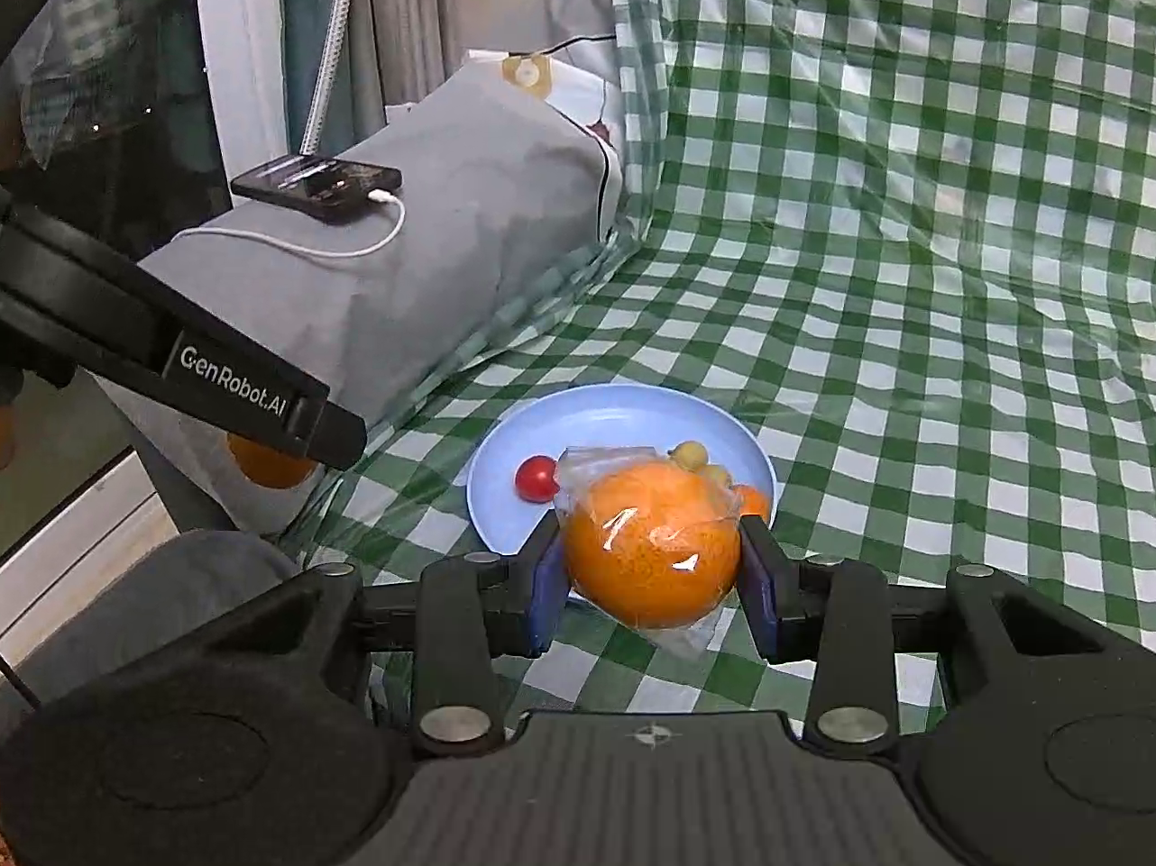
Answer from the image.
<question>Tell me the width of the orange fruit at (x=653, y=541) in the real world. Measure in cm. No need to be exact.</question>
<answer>around 3 cm</answer>
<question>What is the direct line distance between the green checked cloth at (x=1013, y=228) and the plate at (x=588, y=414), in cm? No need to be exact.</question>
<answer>around 51 cm</answer>
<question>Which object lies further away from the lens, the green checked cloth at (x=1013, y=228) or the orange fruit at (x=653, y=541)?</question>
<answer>the green checked cloth</answer>
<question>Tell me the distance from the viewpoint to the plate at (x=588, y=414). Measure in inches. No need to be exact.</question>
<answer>around 19 in</answer>
